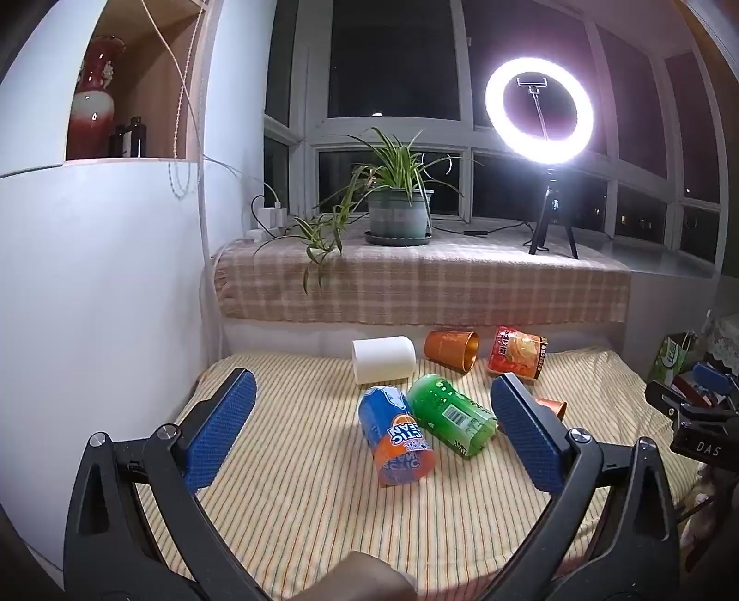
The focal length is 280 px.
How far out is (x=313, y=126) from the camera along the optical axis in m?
1.045

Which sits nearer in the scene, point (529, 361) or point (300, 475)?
point (300, 475)

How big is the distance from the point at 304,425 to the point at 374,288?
25.9 cm

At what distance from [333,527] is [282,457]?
4.61 inches

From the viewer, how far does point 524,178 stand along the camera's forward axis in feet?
3.618

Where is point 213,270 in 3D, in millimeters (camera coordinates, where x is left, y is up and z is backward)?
(309, 46, -497)

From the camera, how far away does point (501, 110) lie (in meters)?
0.480

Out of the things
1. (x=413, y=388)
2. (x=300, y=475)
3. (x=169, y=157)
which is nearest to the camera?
(x=300, y=475)

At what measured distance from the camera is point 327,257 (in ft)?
1.601

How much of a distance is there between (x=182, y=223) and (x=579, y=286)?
2.548 ft

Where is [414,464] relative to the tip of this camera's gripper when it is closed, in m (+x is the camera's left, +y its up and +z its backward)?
(-0.045, -0.142, -0.124)

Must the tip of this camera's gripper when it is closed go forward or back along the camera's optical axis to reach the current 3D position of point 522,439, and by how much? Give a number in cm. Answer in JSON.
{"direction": "back", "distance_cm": 5.4}

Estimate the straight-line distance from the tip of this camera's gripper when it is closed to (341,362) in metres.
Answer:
0.396

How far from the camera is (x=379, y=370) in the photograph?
1.397ft

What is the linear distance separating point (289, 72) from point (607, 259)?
1.323 m

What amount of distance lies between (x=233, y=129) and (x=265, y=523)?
0.729 meters

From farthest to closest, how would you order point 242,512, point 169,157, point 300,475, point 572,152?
point 572,152 > point 169,157 > point 300,475 > point 242,512

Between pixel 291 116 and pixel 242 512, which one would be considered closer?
pixel 242 512

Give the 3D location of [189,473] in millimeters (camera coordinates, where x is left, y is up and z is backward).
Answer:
(50, -50, -55)

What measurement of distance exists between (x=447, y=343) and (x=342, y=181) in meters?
0.939

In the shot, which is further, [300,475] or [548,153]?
[548,153]

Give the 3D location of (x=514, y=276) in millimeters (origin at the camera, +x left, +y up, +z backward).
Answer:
(-264, 32, -476)

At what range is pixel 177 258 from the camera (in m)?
0.416

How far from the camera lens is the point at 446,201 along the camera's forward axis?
1179 millimetres

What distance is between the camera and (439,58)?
915mm

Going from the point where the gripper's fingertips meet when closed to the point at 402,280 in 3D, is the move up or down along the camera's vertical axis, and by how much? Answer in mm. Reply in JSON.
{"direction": "up", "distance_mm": 58}

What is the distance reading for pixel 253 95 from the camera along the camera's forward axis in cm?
57.5
